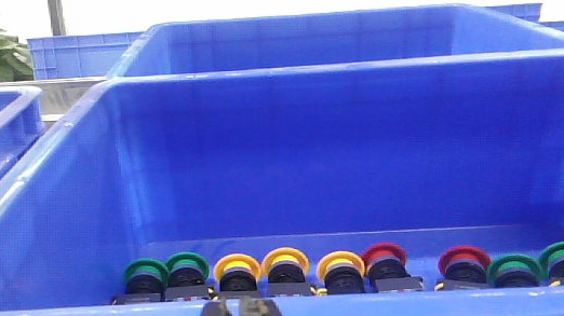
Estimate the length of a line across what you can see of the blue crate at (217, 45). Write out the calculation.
True span ~ 41.7 cm
Edge pixels: (125, 53), (538, 26)
Span in pixels = sqrt((538 - 125)**2 + (53 - 26)**2) = 414 px
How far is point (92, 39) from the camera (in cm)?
139.8
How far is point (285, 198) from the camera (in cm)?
49.0
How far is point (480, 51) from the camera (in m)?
0.626
